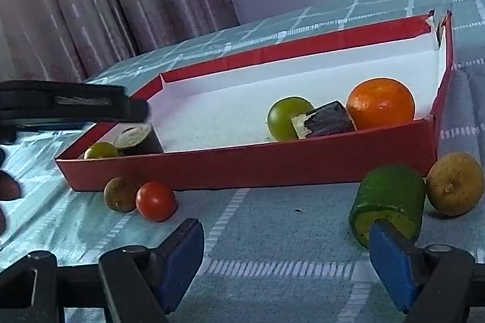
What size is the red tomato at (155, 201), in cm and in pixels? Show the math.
True size ≈ 2.7 cm
Edges: (139, 189), (172, 214)
Apparent size = √((172 - 139)² + (214 - 189)²) = 41 px
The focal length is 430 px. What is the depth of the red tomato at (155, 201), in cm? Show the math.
Distance from the camera = focal length × true size / apparent size = 430 × 2.7 / 41 = 28.3 cm
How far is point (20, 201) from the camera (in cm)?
37.5
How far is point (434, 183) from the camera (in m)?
0.187
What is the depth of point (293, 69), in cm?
42.4
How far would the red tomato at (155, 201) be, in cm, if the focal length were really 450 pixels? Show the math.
Distance from the camera = focal length × true size / apparent size = 450 × 2.7 / 41 = 29.6 cm
